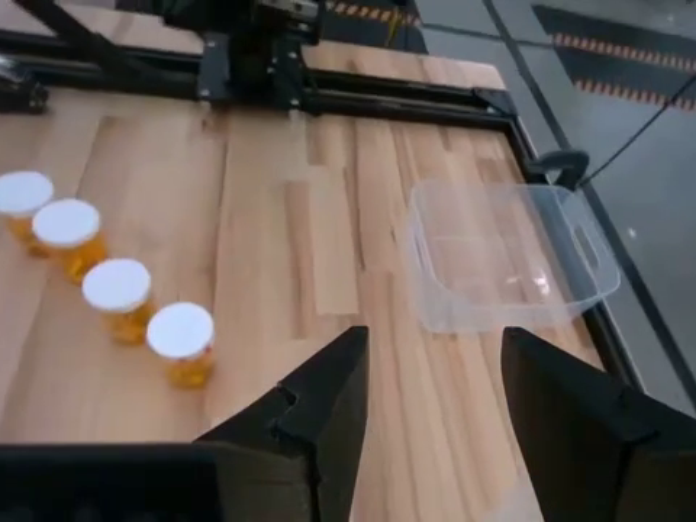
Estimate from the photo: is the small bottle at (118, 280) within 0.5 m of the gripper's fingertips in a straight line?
yes

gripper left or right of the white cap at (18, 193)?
right

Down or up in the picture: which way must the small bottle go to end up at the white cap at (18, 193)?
up

